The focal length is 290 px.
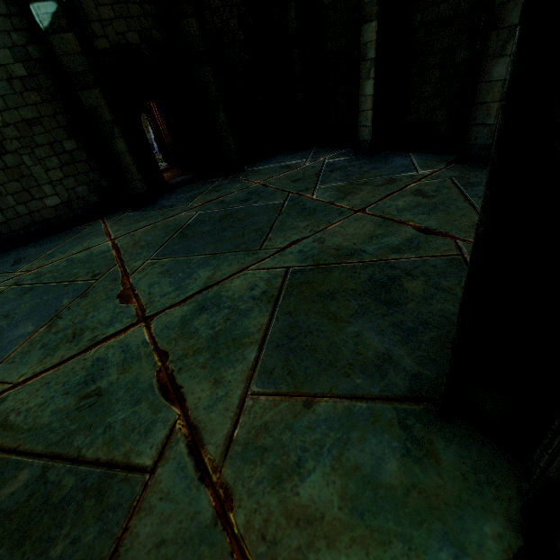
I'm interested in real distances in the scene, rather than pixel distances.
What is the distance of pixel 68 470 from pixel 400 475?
8.96 feet

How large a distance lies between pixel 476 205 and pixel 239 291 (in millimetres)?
4272

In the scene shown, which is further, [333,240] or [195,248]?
[195,248]

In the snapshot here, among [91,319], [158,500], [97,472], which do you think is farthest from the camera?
[91,319]

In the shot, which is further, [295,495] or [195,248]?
[195,248]

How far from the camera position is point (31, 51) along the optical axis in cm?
716

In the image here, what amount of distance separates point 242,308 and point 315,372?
1.45m

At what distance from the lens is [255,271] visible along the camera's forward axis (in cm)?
458

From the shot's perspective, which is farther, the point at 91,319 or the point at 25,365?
the point at 91,319

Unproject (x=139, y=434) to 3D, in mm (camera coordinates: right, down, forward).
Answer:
(-1296, 1417, 2656)

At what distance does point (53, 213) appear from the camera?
840 cm

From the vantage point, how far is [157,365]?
332cm

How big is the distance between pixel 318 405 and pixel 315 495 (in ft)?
2.20

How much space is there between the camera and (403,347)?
2858 millimetres

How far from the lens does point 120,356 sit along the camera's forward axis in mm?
3562

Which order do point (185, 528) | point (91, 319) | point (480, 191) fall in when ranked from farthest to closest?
point (480, 191)
point (91, 319)
point (185, 528)

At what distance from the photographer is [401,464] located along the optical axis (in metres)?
2.06

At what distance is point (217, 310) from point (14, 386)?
255 centimetres

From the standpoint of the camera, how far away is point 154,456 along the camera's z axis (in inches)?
96.7

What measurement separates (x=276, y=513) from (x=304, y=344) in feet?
4.94

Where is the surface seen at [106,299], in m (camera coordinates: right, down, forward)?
(-2.87, 0.31, 4.78)

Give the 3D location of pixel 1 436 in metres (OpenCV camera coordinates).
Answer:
(-2.84, 1.59, 2.94)

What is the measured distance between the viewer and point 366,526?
182cm
